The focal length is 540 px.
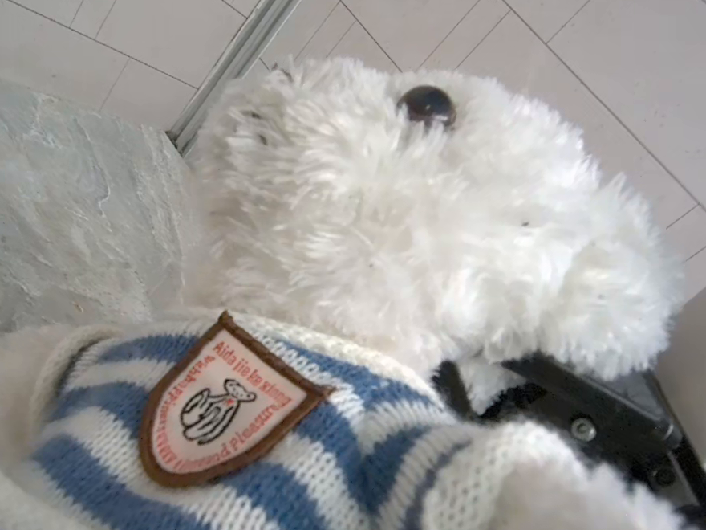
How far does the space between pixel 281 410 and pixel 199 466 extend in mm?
18

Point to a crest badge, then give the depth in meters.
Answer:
[226, 410], 0.101 meters

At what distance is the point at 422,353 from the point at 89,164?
23.20 inches

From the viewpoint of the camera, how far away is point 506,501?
0.282 feet

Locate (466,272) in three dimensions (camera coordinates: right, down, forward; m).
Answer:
(0.027, 0.003, 0.139)

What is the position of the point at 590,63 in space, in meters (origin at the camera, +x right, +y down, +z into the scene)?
(0.261, -0.208, 0.682)

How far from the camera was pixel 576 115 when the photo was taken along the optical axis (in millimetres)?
688

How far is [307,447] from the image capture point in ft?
0.32

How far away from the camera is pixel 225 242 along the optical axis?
13.6cm

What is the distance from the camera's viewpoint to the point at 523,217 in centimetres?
14.6

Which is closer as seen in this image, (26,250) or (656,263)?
(656,263)

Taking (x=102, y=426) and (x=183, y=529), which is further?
(x=102, y=426)

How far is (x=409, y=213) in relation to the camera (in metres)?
0.14

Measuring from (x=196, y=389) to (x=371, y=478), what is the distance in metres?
0.04

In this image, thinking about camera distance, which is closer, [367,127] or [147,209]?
[367,127]

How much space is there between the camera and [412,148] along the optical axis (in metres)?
0.14

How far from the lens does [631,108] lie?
2.191ft

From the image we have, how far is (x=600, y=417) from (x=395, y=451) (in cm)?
11.6
